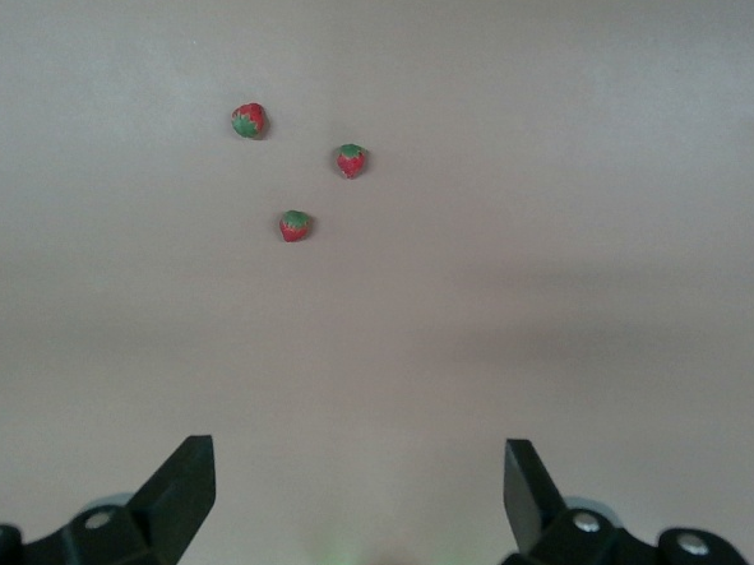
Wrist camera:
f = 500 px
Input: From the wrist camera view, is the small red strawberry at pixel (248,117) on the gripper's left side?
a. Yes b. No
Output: a.
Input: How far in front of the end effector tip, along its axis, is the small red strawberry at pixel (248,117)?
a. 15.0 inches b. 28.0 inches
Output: a.
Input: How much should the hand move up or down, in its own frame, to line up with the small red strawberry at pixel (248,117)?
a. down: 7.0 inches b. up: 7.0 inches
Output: b.
